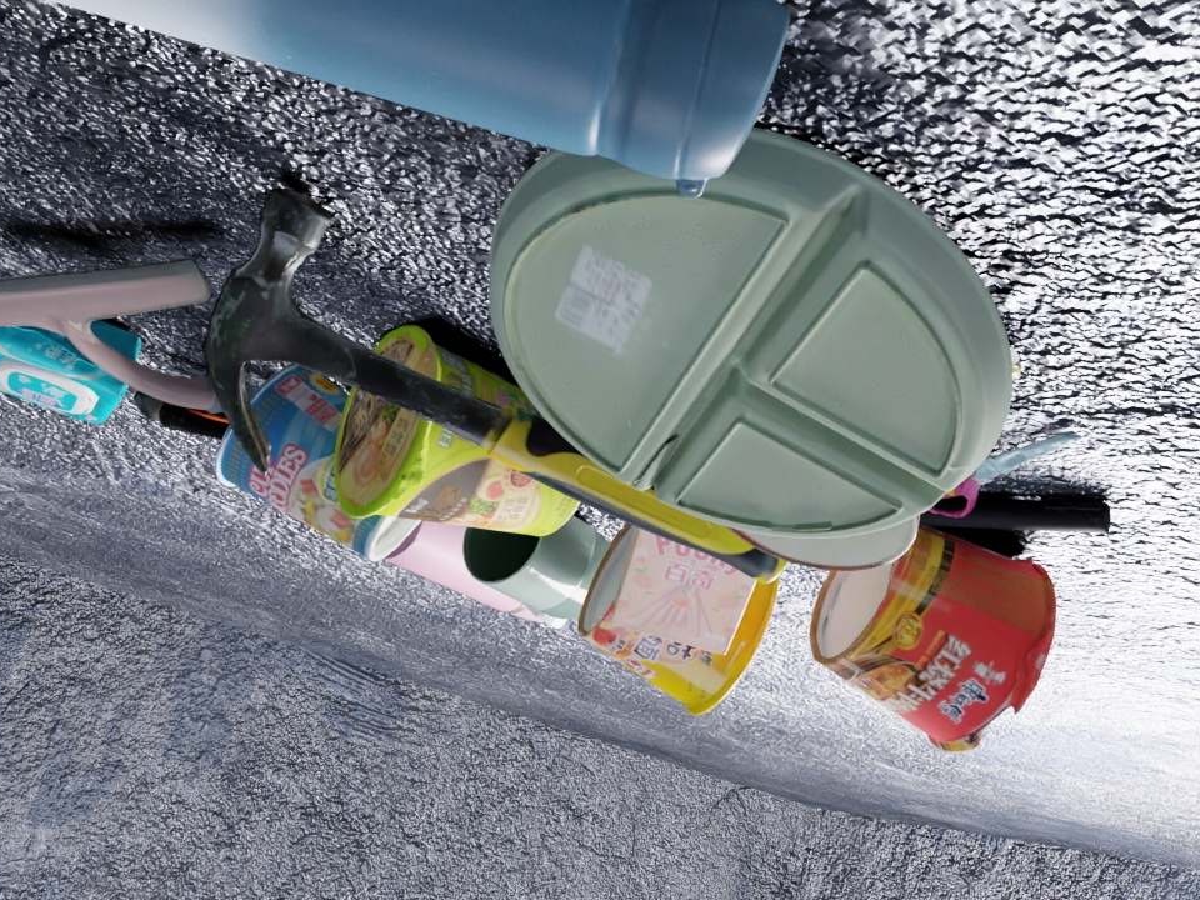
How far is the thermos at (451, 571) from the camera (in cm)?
104.3
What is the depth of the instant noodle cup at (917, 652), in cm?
74.4
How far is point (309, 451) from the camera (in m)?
0.68
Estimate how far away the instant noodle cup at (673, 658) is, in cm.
87.3
